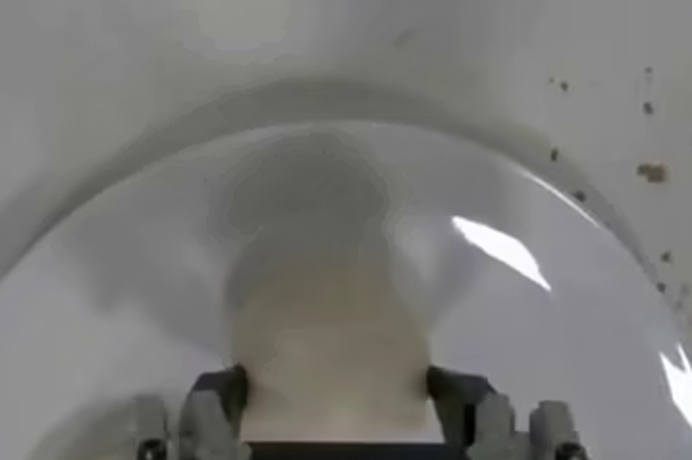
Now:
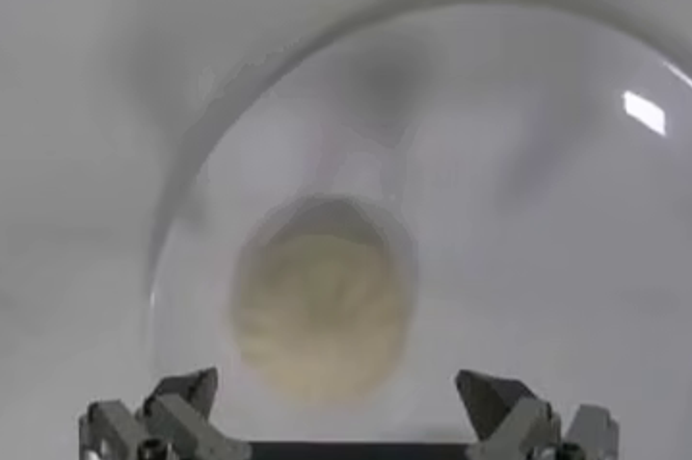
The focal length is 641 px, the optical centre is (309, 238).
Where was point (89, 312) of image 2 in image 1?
out of view
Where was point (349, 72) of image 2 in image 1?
[118, 233]
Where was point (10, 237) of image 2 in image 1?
out of view
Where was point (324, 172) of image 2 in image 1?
[112, 363]
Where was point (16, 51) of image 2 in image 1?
out of view
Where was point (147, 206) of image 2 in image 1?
out of view
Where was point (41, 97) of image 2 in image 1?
out of view
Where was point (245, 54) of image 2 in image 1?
out of view
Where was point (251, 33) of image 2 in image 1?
out of view
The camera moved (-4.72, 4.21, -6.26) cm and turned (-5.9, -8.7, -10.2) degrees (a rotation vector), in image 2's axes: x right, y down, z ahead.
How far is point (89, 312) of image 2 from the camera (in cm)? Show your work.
In image 1: out of view, so can't triangulate
Estimated depth ≈ 31.2 cm
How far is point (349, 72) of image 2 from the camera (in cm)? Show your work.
In image 1: (118, 233)
Lens distortion: small
With the camera's turn undone = (118, 233) rotated by (5.9, 8.7, 10.2) degrees = (228, 144)
Disparity in x = 228 − 349 = -121 px
Pixels from centre = 228 − 309 = -81 px
Depth = (focal length × move right − pixels from centre × move ahead) / disparity = (641 × (-4.72) − (-81) × (-6.26)) / (-121) = (-3025.52 − 507.06) / (-121) = -3532.58 / (-121) = 29.2 cm
